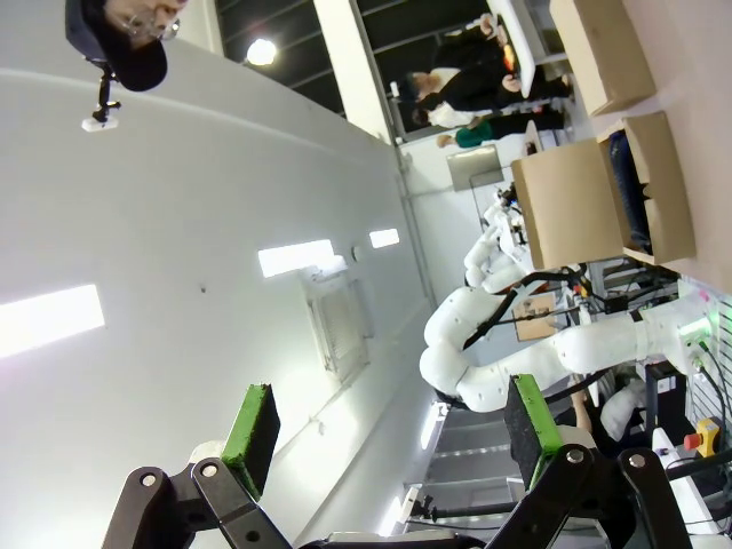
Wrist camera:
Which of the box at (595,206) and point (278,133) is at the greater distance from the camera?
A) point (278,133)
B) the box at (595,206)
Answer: A
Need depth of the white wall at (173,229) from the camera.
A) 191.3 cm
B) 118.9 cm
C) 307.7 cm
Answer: A
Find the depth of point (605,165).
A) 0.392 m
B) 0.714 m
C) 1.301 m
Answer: B
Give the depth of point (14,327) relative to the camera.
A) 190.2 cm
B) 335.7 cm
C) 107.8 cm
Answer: C
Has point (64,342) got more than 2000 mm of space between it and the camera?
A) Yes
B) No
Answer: B
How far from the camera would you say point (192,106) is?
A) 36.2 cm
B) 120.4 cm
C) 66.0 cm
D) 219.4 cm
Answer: D
